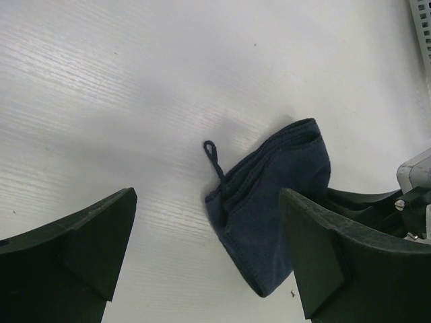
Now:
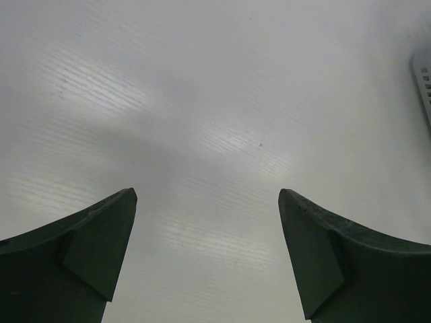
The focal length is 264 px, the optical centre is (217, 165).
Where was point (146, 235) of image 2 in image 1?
[137, 141]
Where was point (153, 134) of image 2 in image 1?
[137, 20]
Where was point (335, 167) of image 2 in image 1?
[329, 76]
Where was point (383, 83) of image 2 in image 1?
out of view
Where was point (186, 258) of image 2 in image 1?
[182, 171]
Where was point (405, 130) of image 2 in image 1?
[394, 41]
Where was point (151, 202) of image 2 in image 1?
[140, 102]
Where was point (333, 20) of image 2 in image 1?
out of view
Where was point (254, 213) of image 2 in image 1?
[252, 122]
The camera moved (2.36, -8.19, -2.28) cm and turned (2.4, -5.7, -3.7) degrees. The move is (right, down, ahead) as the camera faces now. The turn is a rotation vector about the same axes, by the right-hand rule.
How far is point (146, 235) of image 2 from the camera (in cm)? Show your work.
Match in image 1: (137, 141)
Lens distortion: small
Corrected for the turn = (137, 141) rotated by (-2.4, 5.7, 3.7) degrees = (166, 148)
Disparity in y = 148 - 235 = -87 px
Pixels from centre = 148 - 165 = -17 px
Depth = (focal length * move down - pixels from centre * move ahead) / disparity = (264 * (-8.19) - (-17) * (-2.28)) / (-87) = (-2162.16 - 38.76) / (-87) = -2200.92 / (-87) = 25.3 cm
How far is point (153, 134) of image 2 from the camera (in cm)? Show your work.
Match in image 1: (137, 20)
Lens distortion: small
Corrected for the turn = (137, 20) rotated by (-2.4, 5.7, 3.7) degrees = (175, 33)
Disparity in y = 33 - 134 = -101 px
Pixels from centre = 33 - 165 = -132 px
Depth = (focal length * move down - pixels from centre * move ahead) / disparity = (264 * (-8.19) - (-132) * (-2.28)) / (-101) = (-2162.16 - 300.96) / (-101) = -2463.12 / (-101) = 24.4 cm
